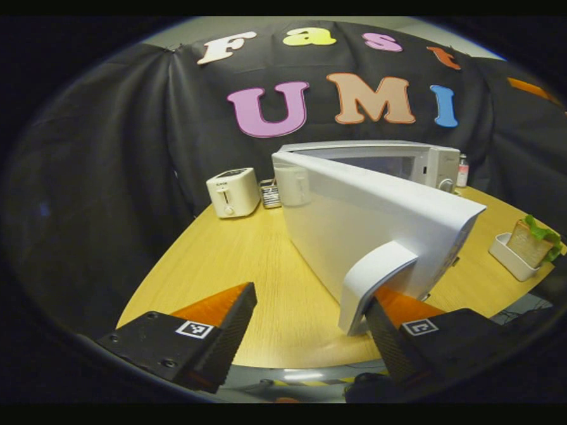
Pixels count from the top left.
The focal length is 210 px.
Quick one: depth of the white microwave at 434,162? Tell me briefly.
It's roughly 33.4 cm from the lens.
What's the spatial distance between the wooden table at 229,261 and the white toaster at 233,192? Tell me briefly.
~25.7 cm
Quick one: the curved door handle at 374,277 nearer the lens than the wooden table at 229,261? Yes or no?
Yes.
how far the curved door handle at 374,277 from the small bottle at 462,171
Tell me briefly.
Looks like 84.4 cm.
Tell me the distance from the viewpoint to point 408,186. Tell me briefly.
Somewhere near 11.6 cm.
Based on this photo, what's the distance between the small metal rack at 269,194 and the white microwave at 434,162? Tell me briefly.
roughly 49.6 cm
